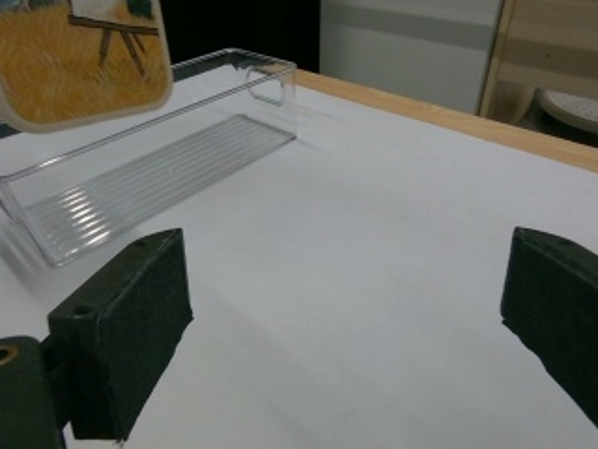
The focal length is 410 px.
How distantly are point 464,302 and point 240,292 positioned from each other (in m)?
0.137

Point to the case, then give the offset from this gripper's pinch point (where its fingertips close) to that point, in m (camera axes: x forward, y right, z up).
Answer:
[70, 60], offset (0.052, -0.104, 0.072)

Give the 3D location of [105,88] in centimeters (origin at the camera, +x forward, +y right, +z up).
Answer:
(17.6, -8.3, 5.8)

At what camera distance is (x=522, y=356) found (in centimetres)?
21.0

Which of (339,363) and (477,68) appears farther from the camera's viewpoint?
(477,68)

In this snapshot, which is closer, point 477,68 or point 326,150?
point 326,150

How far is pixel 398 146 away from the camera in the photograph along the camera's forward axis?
0.394 metres

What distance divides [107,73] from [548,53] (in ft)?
4.683

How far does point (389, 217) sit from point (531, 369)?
0.140 metres

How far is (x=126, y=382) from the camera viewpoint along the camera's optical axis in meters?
0.071

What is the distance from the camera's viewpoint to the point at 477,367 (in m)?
0.207

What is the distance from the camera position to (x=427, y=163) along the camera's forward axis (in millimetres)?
367

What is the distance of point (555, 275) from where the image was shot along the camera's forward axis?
0.081 meters

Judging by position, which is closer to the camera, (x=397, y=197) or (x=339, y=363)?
(x=339, y=363)

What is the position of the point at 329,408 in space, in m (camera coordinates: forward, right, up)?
(0.194, 0.015, -0.088)

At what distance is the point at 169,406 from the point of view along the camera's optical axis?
20.0cm

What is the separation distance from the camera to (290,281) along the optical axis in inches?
10.30

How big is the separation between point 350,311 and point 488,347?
0.077m
